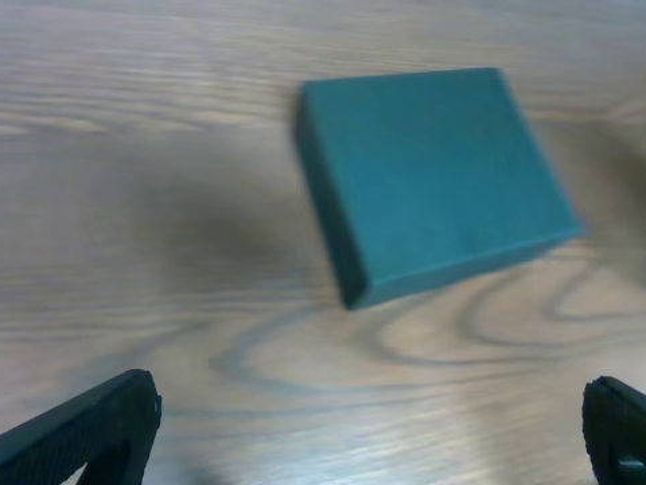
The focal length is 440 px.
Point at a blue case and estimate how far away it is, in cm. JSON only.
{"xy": [440, 202], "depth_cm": 34.5}
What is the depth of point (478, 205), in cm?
35.4
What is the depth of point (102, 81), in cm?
39.5
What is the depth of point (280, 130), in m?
0.428
